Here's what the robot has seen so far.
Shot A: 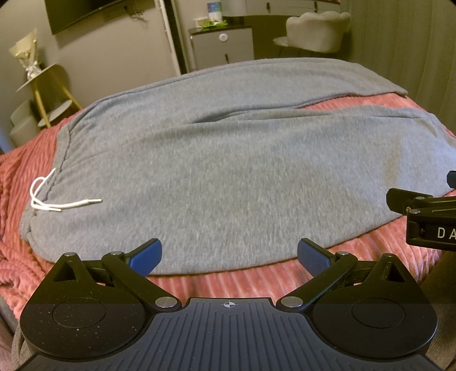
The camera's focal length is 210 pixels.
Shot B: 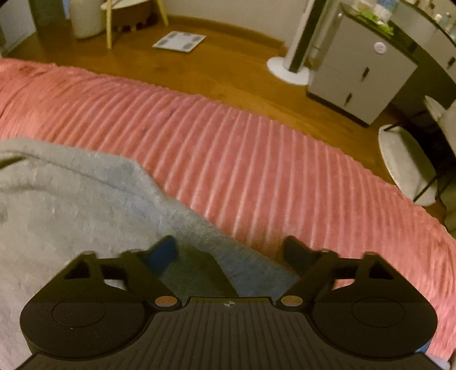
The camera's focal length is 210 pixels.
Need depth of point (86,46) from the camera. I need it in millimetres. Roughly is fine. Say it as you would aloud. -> one thousand fourteen millimetres
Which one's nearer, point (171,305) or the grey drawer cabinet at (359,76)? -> point (171,305)
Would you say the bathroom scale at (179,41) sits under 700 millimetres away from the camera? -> no
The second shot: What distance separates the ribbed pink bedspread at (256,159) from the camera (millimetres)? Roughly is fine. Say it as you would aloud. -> one hundred seventy millimetres
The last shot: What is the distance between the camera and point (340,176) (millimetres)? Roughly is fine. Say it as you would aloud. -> one hundred seventy-five millimetres
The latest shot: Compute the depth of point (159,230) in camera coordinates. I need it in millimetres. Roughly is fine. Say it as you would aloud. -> one hundred thirty-two millimetres
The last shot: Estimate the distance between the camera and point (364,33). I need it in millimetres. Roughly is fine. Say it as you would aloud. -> five hundred forty-eight millimetres
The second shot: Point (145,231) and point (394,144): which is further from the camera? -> point (394,144)
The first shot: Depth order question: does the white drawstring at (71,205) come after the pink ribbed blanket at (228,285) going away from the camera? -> yes
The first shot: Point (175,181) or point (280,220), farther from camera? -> point (175,181)
